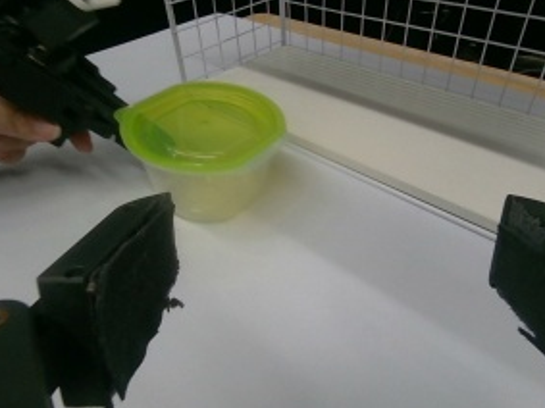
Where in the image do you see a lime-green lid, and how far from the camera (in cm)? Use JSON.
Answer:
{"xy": [203, 133], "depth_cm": 33.5}

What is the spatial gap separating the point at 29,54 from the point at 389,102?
0.290m

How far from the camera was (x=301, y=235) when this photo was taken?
0.282 metres

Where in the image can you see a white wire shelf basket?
(422, 27)

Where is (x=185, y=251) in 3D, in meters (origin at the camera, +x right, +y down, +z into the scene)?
(-0.056, 0.031, 0.277)

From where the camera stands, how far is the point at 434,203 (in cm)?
28.7

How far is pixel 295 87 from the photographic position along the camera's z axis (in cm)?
42.3

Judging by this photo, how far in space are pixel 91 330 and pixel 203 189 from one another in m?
0.212

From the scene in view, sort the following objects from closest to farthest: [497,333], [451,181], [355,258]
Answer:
1. [497,333]
2. [355,258]
3. [451,181]

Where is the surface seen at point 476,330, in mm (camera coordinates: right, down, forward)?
(109, 68, 219)

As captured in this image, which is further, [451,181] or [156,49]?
[156,49]

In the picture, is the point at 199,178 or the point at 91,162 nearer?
the point at 199,178

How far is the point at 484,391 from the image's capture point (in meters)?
0.194

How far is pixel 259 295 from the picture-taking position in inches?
9.69

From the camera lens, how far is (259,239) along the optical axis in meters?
0.281

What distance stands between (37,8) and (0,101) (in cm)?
6.7

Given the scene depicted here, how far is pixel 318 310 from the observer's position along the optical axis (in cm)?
23.6

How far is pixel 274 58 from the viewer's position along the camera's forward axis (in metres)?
0.482

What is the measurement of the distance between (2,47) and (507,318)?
0.341 meters
